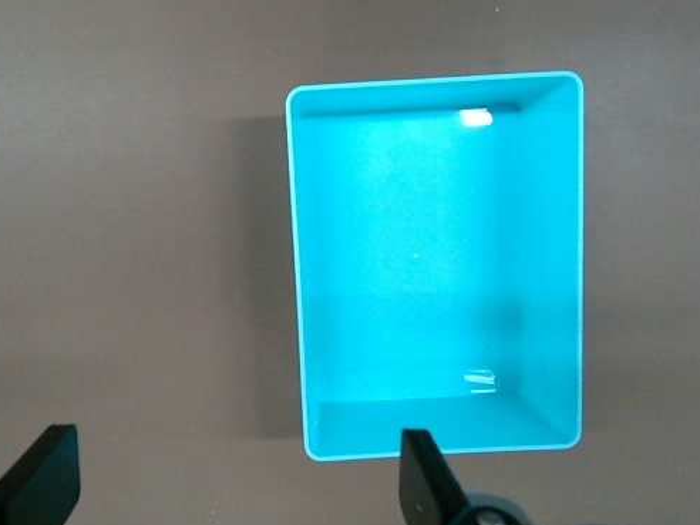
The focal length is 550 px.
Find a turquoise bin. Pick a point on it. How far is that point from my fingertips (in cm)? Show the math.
Where the fingertips would meet: pixel (244, 441), depth ≈ 16.4 cm
Turquoise bin: pixel (437, 188), depth ≈ 54.2 cm
Forward = object depth - fingertip depth = 54.2 - 16.4 = 37.8 cm
Right of the fingertips ≈ 16.5 cm
Down from the fingertips ≈ -11.2 cm
Total distance = sqrt(forward^2 + right^2 + down^2) = sqrt(37.8^2 + 16.5^2 + (-11.2)^2) = 42.7 cm
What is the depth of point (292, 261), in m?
0.56
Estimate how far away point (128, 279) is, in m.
0.56
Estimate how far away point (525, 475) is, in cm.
57.7
